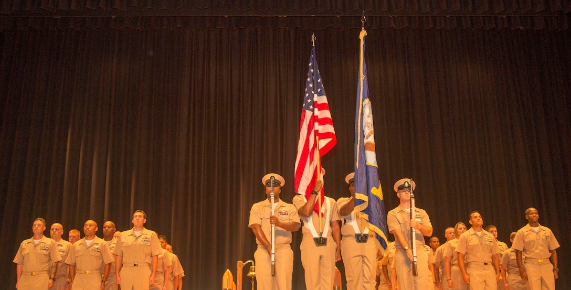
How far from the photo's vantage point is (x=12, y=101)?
408 inches

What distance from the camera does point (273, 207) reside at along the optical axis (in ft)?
19.0

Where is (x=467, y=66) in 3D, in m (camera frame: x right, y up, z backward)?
(3.95, 1.70, -10.68)

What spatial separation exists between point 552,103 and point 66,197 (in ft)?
33.7

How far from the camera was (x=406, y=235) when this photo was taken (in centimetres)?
588

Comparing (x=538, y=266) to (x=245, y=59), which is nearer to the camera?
(x=538, y=266)

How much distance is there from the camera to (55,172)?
9.90 m

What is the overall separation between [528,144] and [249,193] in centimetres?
590

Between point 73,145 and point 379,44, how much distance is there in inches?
267

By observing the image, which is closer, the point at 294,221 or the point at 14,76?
the point at 294,221

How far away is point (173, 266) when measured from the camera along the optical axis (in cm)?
779

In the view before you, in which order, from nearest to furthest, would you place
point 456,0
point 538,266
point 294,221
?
point 294,221 → point 538,266 → point 456,0

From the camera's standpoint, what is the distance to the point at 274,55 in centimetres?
1055

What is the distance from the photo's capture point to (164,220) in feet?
31.1

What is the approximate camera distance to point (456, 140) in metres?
10.2

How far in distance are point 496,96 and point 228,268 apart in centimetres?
665

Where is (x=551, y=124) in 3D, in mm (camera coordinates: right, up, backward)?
(5652, 434, -10430)

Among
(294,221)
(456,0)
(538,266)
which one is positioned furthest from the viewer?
(456,0)

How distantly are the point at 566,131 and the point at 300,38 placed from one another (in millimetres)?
5968

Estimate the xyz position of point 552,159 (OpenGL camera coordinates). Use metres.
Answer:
(5.57, -0.30, -10.26)

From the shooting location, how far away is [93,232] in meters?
7.20

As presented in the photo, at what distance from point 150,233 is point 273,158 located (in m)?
3.58
